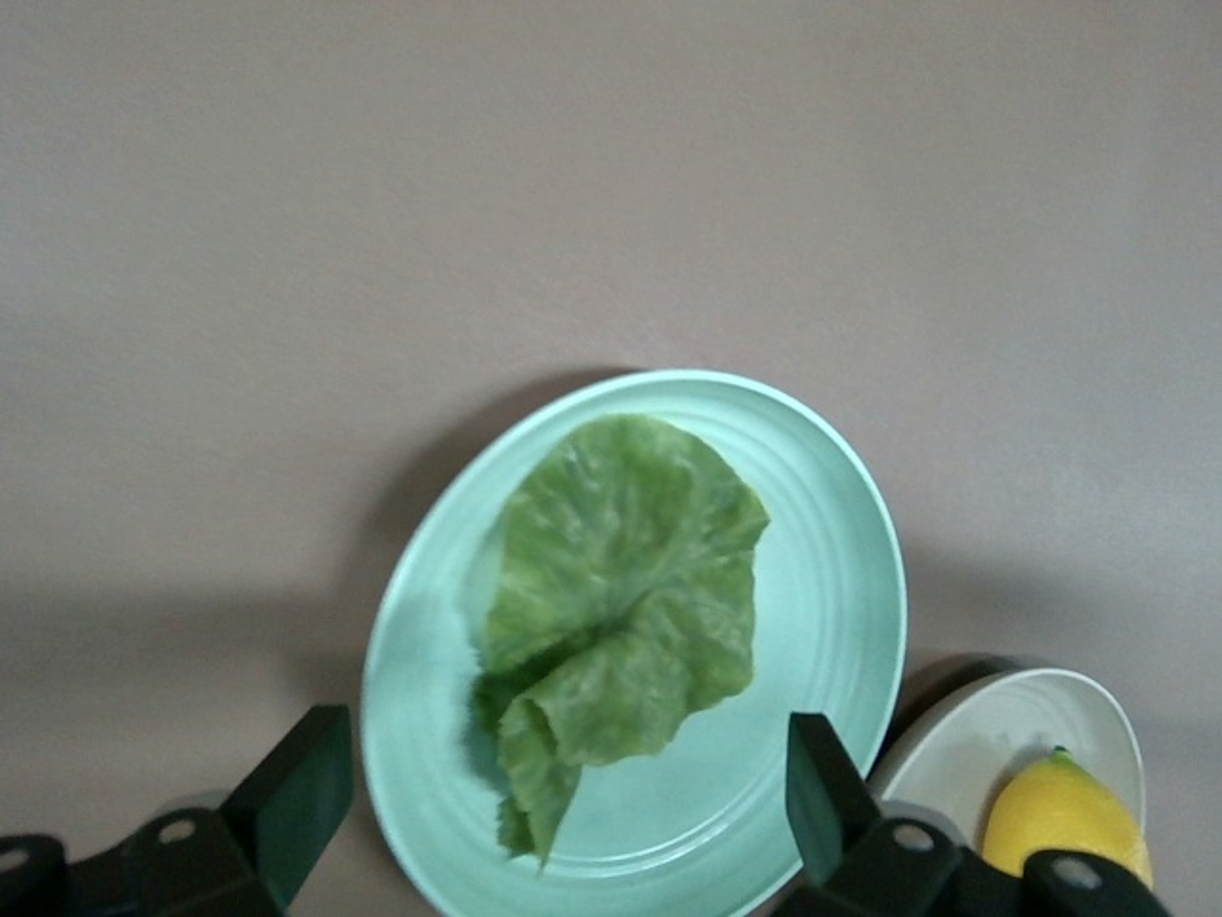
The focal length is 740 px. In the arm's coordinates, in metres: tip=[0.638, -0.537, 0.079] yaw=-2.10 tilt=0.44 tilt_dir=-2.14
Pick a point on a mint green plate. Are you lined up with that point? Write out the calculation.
Mint green plate: at (676, 831)
Spot straight below the gripper: (488, 652)
Gap right in the picture ≈ 0.070 m
Gap up in the picture ≈ -0.083 m
Picture right, in the arm's axes = (cos(yaw), sin(yaw)) = (cos(-2.10), sin(-2.10)) = (-0.505, -0.863)
Picture up, in the arm's axes = (-sin(yaw), cos(yaw)) = (0.863, -0.505)
Move = gap right × picture right + gap up × picture up = 0.070 × (-0.505, -0.863) + (-0.083) × (0.863, -0.505) = (-0.107, -0.018) m
Target = tip + move = (0.638, -0.537) + (-0.107, -0.018) = (0.531, -0.555) m
Distance to move = √((-0.107)² + (-0.018)²) = 0.109 m
Lined up (within 0.02 m)? 0.109 ≥ 0.02, so no
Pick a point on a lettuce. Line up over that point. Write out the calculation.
Lettuce: at (621, 619)
Spot straight below the gripper: (488, 652)
Gap right in the picture ≈ 0.043 m
Gap up in the picture ≈ 0.004 m
Picture right, in the arm's axes = (cos(yaw), sin(yaw)) = (cos(-2.10), sin(-2.10)) = (-0.505, -0.863)
Picture up, in the arm's axes = (-sin(yaw), cos(yaw)) = (0.863, -0.505)
Move = gap right × picture right + gap up × picture up = 0.043 × (-0.505, -0.863) + 0.004 × (0.863, -0.505) = (-0.018, -0.039) m
Target = tip + move = (0.638, -0.537) + (-0.018, -0.039) = (0.620, -0.576) m
Distance to move = √((-0.018)² + (-0.039)²) = 0.043 m
Lined up to begin with (within 0.02 m)? 0.043 ≥ 0.02, so no
